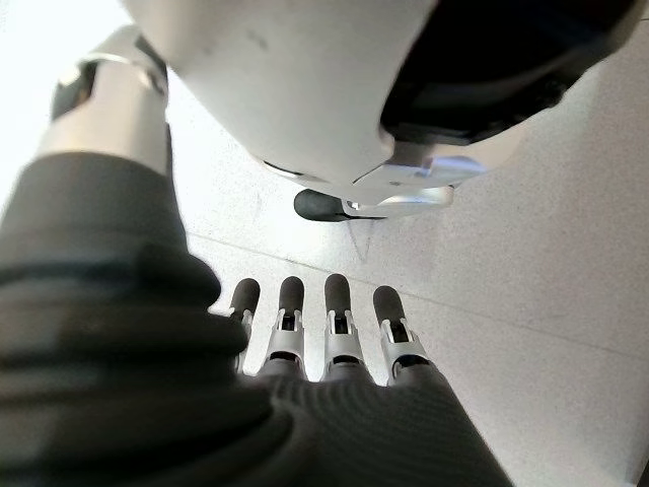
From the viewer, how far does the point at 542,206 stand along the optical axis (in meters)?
0.31

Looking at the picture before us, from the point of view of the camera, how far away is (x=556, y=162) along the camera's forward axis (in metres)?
0.31
